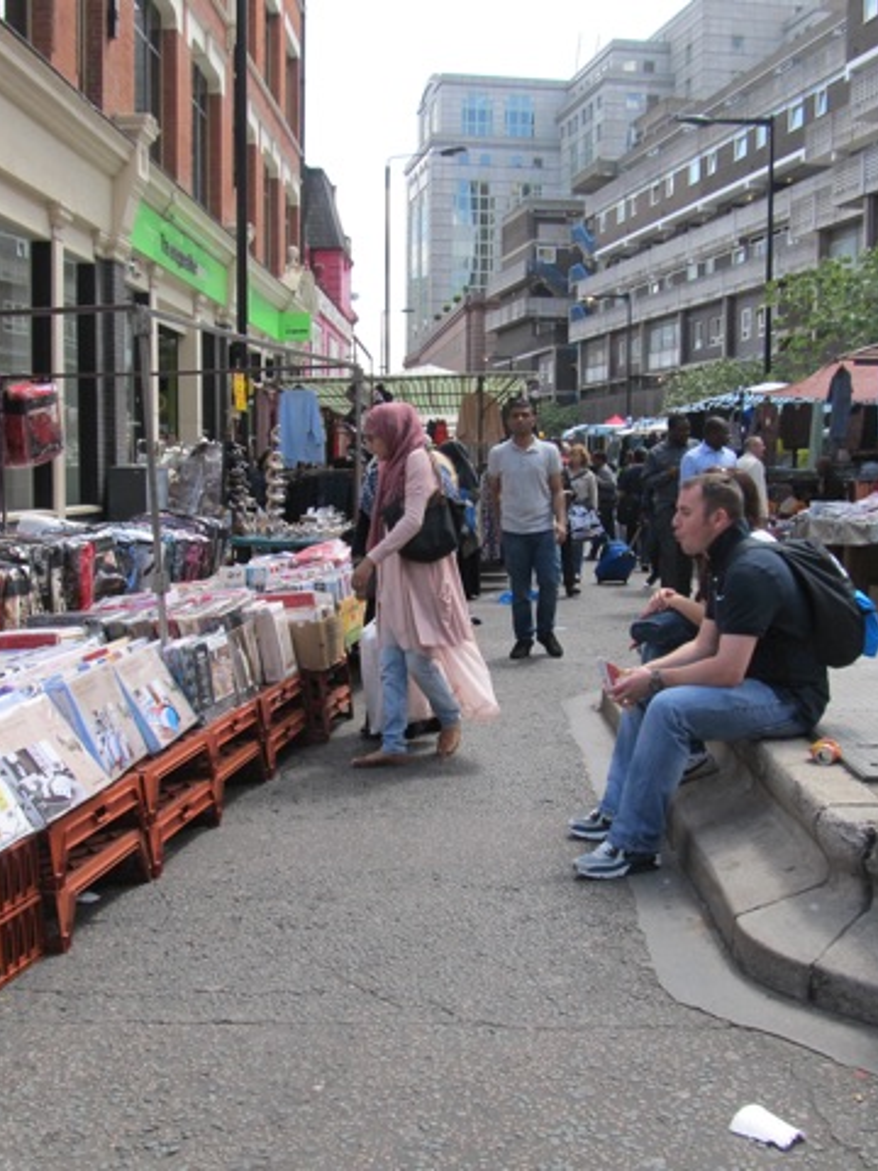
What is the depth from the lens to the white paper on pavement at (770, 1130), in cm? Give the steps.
Opposite edges: (733, 1113), (801, 1142)
Actual span parallel to the image plane ~ 17.7 cm
Span in pixels = sqrt((801 - 733)**2 + (1142 - 1113)**2) = 74 px
Focal length ~ 1230 px
Depth = focal length * actual span / span in pixels = 1230 * 17.7 / 74 = 294.2 cm
